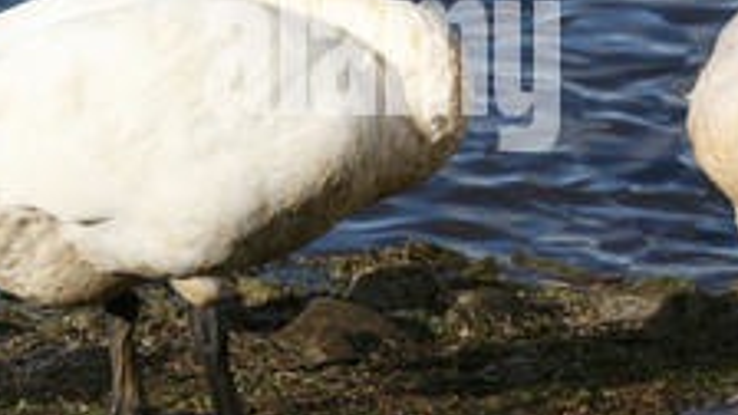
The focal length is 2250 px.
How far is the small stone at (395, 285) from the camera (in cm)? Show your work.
Opposite edges: (345, 292), (445, 292)
Physical size ≈ 33.7 cm
Size in the image = 445 - 345 = 100 px
Depth = focal length * physical size / size in the image = 2250 * 33.7 / 100 = 758.2 cm
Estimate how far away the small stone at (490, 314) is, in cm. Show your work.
Opposite edges: (447, 313), (534, 312)
Physical size ≈ 28.5 cm
Size in the image = sqrt((534 - 447)^2 + (313 - 312)^2) = 87 px
Depth = focal length * physical size / size in the image = 2250 * 28.5 / 87 = 737.1 cm
